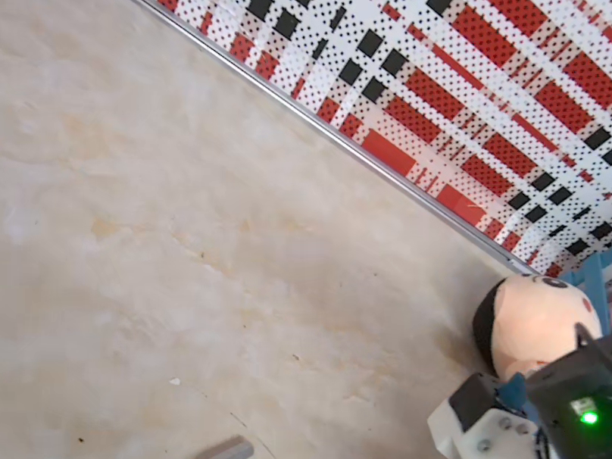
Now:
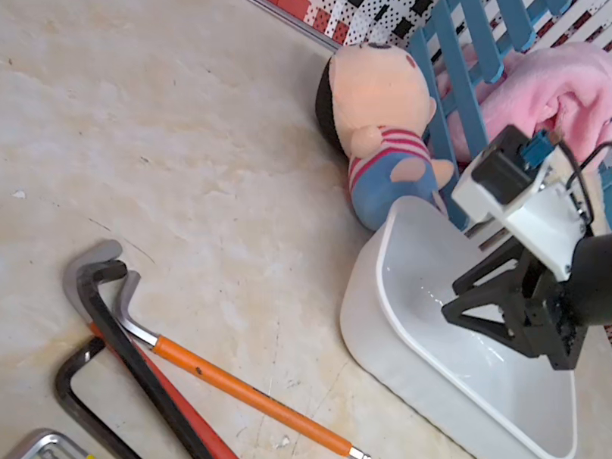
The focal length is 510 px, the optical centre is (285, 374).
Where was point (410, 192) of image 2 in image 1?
hidden
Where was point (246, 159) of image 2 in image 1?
[393, 366]
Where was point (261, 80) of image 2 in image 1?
[424, 286]
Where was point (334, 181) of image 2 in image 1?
hidden
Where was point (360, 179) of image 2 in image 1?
hidden
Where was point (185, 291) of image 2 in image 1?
out of view
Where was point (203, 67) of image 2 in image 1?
[370, 270]
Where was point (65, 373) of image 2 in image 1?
out of view
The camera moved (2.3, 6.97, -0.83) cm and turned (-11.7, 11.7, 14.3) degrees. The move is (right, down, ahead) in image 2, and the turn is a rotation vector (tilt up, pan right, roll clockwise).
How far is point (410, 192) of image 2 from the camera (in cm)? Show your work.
Same point in image 1: hidden, so can't triangulate
Estimated depth ≈ 45.6 cm
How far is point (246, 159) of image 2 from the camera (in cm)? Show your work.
Same point in image 1: (393, 366)
Lens distortion: small, but non-square pixels can throw off triangulation
Estimated depth ≈ 44.9 cm
